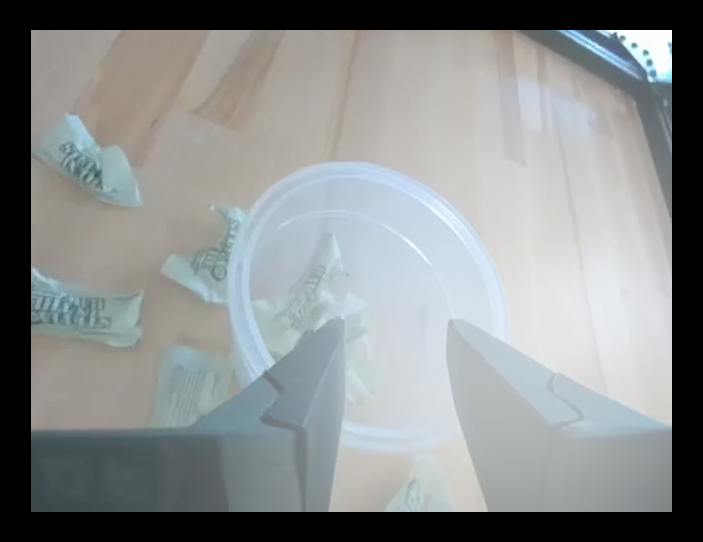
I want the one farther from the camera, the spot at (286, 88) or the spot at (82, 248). The farther one is the spot at (286, 88).
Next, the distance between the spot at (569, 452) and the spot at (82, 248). That's roughly 21.2 centimetres.
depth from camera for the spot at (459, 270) 18.4 centimetres or so.
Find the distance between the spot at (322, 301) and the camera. Close to 19.1 centimetres.
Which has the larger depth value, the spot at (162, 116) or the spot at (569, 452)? My answer is the spot at (162, 116).
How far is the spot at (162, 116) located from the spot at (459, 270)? My estimate is 18.6 centimetres.
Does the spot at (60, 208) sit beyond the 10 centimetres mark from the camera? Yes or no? yes
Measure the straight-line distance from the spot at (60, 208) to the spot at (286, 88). About 15.8 centimetres.
